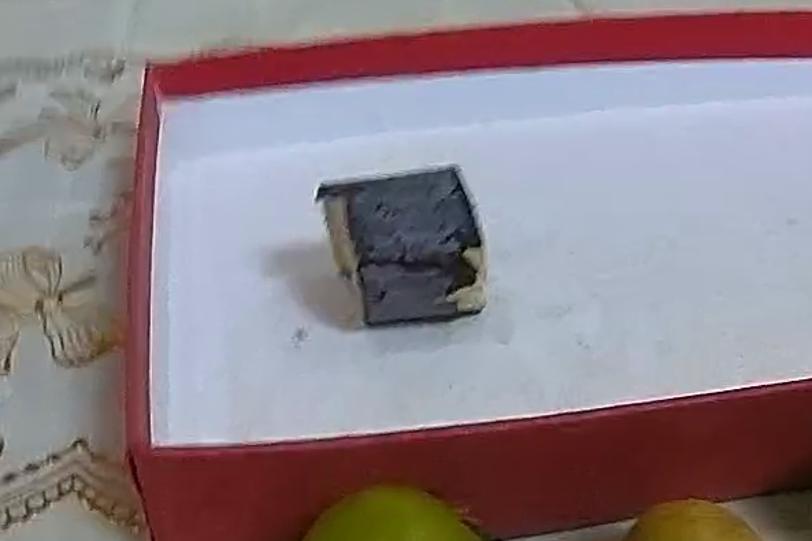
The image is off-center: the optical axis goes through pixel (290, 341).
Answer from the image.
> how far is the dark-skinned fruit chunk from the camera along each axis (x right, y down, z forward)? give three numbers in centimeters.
(2.8, -1.6, 22.6)
